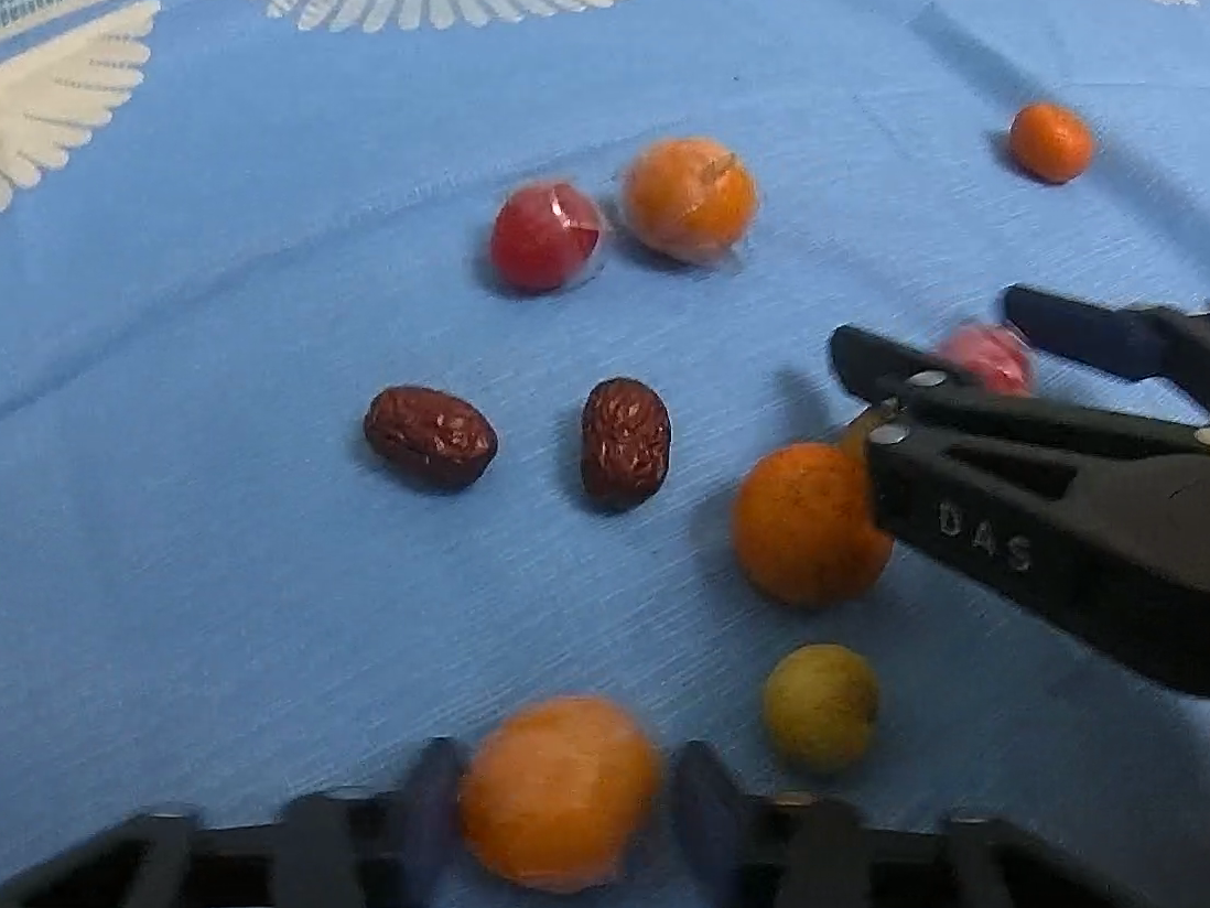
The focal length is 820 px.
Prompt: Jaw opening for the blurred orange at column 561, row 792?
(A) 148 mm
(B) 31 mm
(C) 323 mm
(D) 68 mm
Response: B

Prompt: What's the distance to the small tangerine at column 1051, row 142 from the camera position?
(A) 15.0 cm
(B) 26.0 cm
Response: B

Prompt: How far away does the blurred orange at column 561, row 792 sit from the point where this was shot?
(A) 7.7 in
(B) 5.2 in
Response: B

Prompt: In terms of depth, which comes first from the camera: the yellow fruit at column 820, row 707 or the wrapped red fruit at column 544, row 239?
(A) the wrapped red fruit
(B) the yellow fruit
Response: B

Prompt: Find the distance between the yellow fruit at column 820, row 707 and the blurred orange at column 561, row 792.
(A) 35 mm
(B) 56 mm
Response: B

